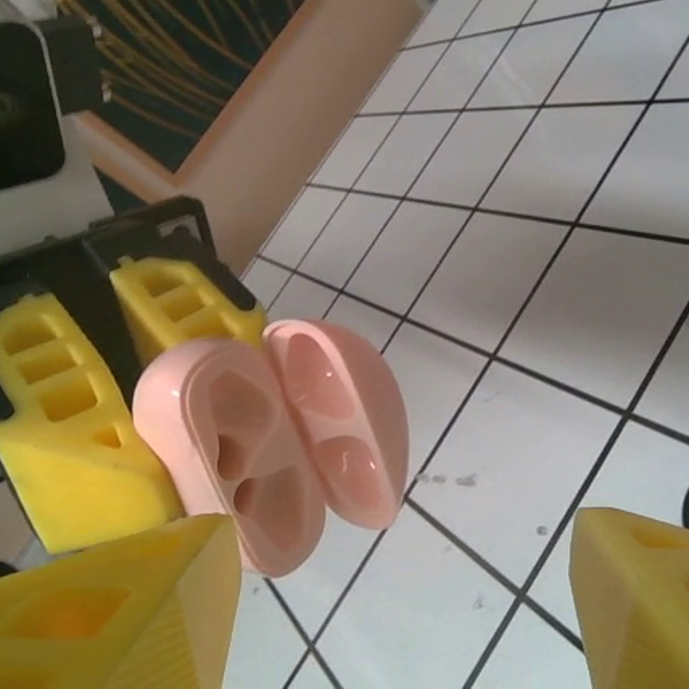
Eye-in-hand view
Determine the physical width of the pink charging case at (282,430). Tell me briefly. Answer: It measures about 46 millimeters.
